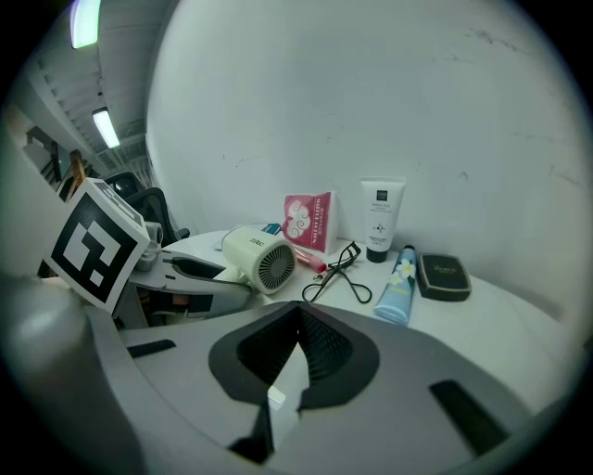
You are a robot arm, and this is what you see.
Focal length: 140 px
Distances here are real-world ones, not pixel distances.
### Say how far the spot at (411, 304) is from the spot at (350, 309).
7.0 cm

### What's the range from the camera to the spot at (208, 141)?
35.1 cm

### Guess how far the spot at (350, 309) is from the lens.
13.9 cm

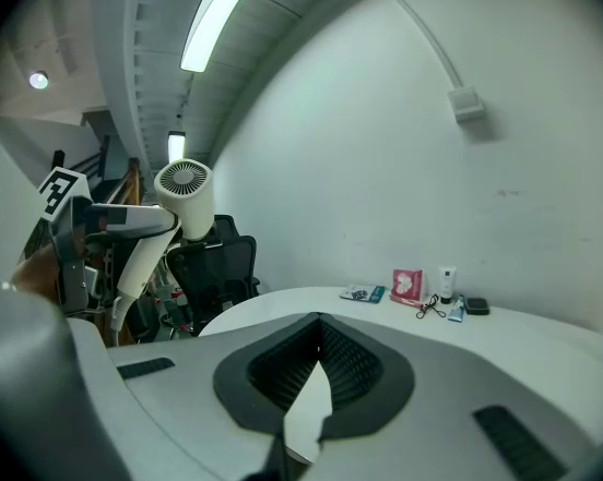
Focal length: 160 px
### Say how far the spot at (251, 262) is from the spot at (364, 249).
73.1 cm

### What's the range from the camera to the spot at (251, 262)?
106.2 cm

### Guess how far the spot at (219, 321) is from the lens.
53.0 cm

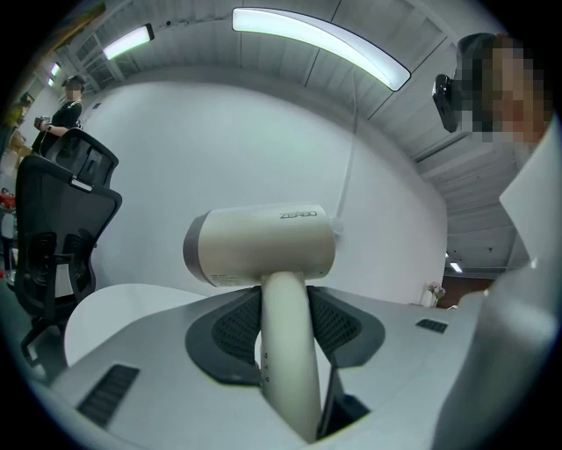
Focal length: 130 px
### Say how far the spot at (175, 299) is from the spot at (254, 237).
57.5 cm

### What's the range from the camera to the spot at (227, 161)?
68.6 cm

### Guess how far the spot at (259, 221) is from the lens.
9.6 cm

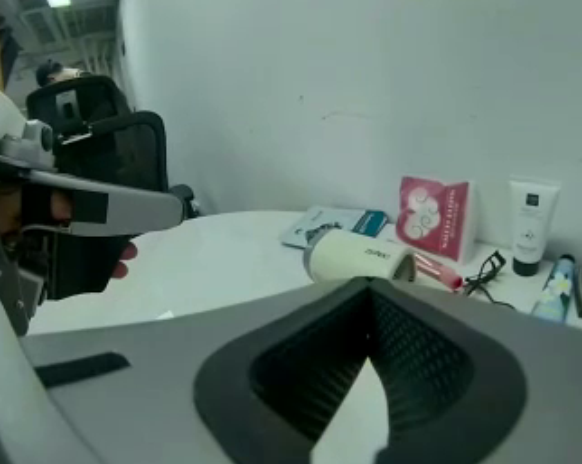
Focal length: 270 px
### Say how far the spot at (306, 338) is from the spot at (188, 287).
38.4 cm

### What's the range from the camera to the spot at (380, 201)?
41.9 cm

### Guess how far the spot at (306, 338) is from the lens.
8.3 cm

